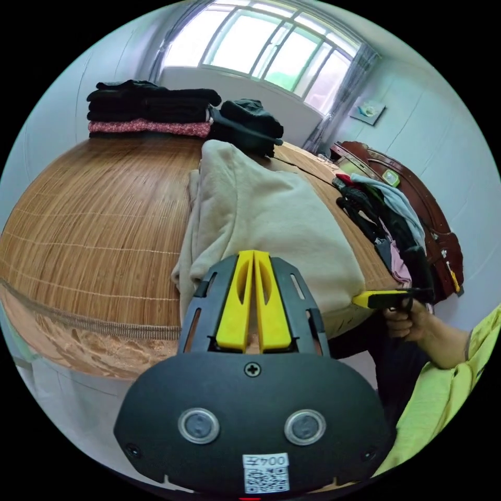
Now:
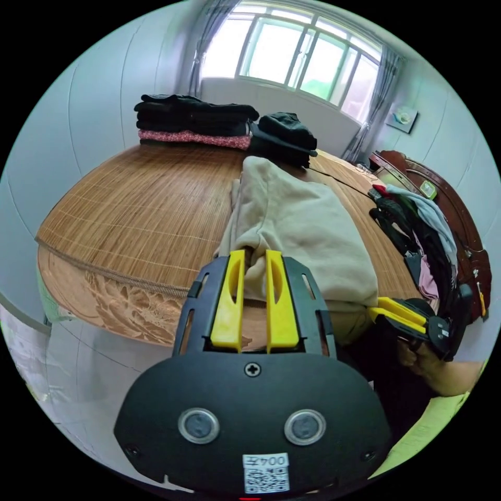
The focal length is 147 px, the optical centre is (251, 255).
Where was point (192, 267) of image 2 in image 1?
[147, 294]
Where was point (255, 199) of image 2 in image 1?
[219, 193]
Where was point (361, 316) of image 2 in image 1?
[348, 312]
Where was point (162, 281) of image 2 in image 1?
[113, 319]
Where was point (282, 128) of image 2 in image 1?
[246, 114]
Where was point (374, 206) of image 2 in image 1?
[339, 195]
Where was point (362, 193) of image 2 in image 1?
[327, 183]
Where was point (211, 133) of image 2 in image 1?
[167, 120]
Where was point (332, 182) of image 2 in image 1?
[297, 172]
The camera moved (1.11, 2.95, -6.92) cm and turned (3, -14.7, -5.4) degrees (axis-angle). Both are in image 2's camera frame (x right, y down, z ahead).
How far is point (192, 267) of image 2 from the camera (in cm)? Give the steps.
Same point in image 1: (147, 294)
Lens distortion: too large to triangulate
Depth by eye ≈ 27.2 cm
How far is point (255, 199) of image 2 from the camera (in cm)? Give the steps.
Same point in image 1: (219, 193)
Lens distortion: small
Without the rotation = (219, 193) rotated by (-3, 14.7, 5.4) degrees = (263, 202)
Disparity in x = 263 − 255 = 8 px, too small to triangulate
Depth by eye ≈ 28.8 cm
